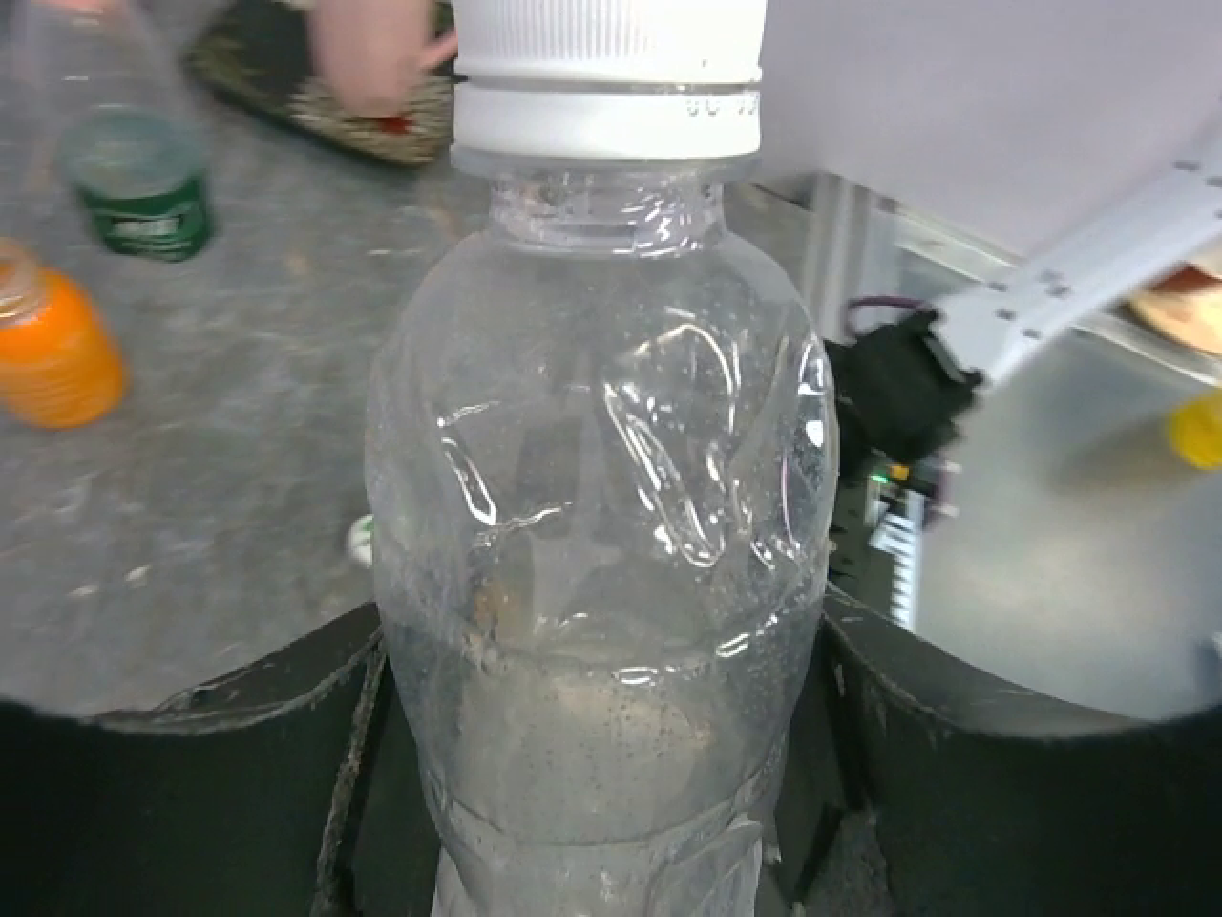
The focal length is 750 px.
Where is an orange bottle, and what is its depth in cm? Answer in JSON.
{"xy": [62, 367], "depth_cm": 38.3}
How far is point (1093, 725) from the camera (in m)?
0.061
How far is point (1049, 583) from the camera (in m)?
0.595
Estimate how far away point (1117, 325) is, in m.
0.758
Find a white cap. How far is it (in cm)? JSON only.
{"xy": [575, 77], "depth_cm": 6.2}
